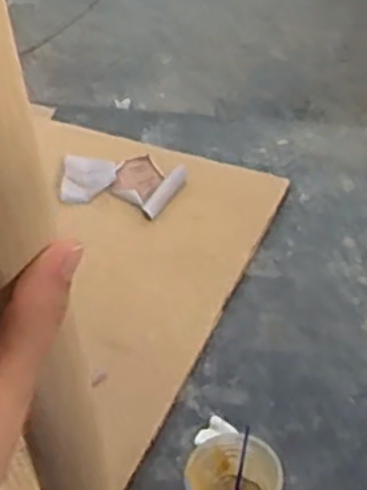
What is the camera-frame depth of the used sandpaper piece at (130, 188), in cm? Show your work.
Edge pixels: (63, 160), (184, 184)
Real span across the line of sight: about 23.4 cm
Apparent span = sqrt((184 - 63)^2 + (184 - 160)^2) = 123 px
Focal length: about 760 px
Depth = focal length * real span / apparent span = 760 * 23.4 / 123 = 144.6 cm
